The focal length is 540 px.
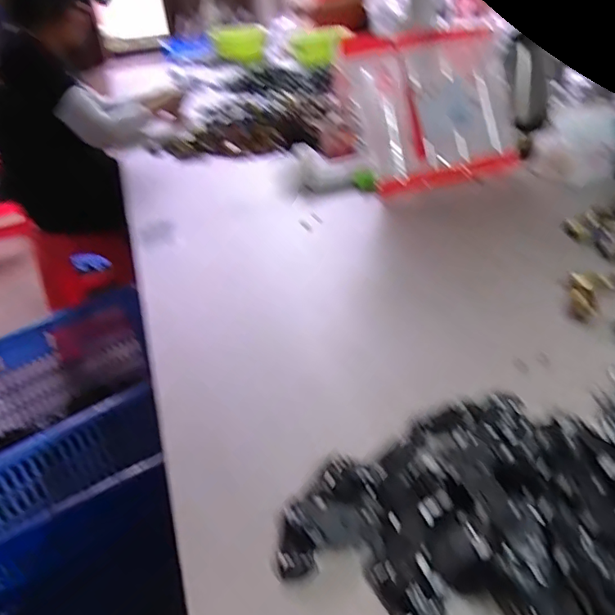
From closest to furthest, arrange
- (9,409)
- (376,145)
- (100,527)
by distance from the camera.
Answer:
(100,527)
(376,145)
(9,409)

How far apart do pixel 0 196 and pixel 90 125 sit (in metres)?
1.382

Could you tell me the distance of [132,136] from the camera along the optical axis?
1432mm

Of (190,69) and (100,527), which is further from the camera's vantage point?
(190,69)

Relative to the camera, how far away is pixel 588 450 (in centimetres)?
40.3

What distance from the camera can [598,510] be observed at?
377mm

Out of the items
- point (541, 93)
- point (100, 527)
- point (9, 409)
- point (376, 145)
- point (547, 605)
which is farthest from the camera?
point (9, 409)

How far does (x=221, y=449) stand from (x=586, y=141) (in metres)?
0.820

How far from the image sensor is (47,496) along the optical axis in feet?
3.498

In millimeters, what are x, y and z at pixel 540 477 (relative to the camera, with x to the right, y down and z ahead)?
(174, 127, 400)

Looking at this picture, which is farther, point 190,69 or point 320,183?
point 190,69

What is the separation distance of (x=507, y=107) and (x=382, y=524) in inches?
34.79

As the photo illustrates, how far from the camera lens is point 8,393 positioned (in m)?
1.359

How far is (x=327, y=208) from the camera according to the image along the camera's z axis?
997 mm

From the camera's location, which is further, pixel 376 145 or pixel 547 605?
pixel 376 145

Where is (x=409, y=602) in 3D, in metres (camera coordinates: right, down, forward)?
(0.068, 0.198, 0.359)

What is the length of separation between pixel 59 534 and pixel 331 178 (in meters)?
0.802

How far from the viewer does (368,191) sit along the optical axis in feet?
3.457

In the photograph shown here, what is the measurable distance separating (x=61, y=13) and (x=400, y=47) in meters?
1.113

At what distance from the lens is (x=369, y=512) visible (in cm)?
42.1

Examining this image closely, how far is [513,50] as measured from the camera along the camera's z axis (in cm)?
118.5

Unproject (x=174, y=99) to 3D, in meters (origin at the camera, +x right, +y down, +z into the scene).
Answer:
(-0.407, -0.637, 1.640)

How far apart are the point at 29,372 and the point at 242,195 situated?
0.768 meters
